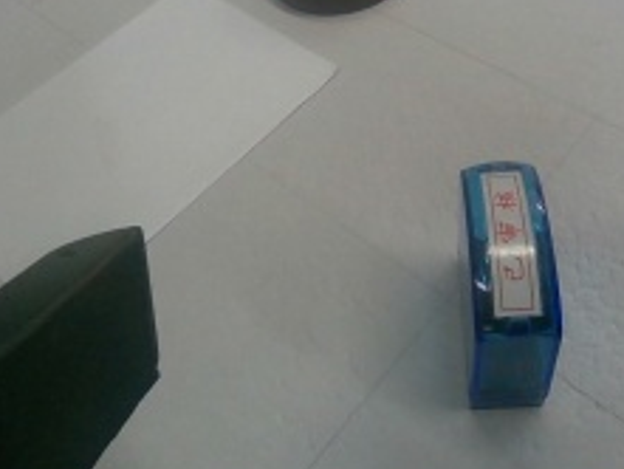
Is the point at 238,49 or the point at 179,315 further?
the point at 238,49

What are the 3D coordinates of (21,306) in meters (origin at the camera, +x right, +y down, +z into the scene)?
(-0.032, 0.008, 0.073)

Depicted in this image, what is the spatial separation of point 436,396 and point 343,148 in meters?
0.10

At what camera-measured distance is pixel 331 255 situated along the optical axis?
0.21 m

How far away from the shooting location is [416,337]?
0.624ft

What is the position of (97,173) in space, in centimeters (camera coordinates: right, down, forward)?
(-8.3, -2.4, 25.6)

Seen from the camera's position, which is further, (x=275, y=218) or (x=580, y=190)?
(x=275, y=218)

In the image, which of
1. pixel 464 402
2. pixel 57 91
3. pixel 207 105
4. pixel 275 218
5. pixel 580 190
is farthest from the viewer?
pixel 57 91

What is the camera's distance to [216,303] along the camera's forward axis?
21.3cm

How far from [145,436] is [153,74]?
0.15 metres

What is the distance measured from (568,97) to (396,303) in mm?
106

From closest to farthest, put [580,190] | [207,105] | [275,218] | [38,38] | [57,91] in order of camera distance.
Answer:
[580,190] → [275,218] → [207,105] → [57,91] → [38,38]

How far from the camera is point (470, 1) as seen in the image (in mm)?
260

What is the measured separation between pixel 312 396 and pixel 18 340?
0.13 meters

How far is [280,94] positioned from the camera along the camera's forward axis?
0.26 m

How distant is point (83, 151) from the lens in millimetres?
263

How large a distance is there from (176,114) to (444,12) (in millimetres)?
122

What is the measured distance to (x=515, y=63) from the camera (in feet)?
0.78

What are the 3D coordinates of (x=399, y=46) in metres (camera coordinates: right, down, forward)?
(0.037, -0.080, 0.255)

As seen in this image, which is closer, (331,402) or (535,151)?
(331,402)

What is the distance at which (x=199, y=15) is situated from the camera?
0.29 metres

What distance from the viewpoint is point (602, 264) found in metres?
0.19

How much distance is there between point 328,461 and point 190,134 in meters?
0.14
